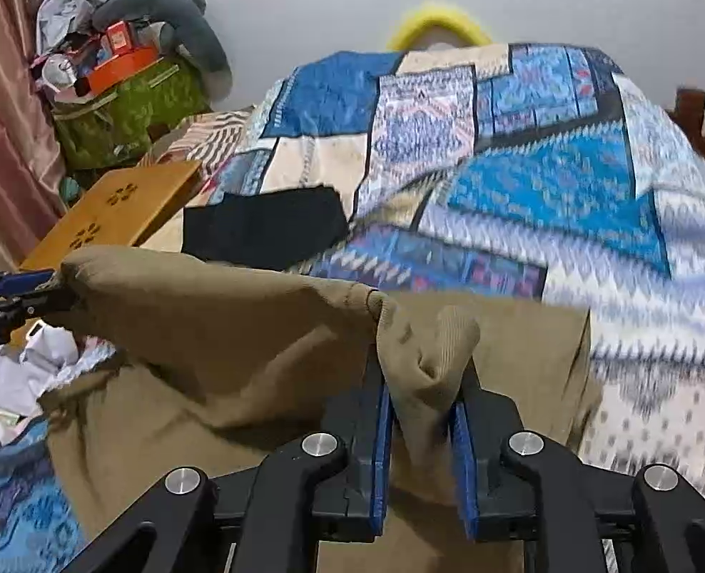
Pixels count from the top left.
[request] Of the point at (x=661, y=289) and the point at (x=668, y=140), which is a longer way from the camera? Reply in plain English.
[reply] The point at (x=668, y=140) is farther.
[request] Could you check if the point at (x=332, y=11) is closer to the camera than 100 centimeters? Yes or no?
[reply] no
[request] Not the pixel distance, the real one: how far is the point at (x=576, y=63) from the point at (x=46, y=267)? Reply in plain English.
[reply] Straight line: 101.1 centimeters.
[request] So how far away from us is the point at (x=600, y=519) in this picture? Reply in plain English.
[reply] Roughly 6.2 centimeters from the viewpoint.
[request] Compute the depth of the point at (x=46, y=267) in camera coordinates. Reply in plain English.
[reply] About 71.9 centimeters.
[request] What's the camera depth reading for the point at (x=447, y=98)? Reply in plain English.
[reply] Around 65.9 centimeters.
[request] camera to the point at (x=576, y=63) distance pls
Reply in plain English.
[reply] I'd estimate 54.5 centimeters.
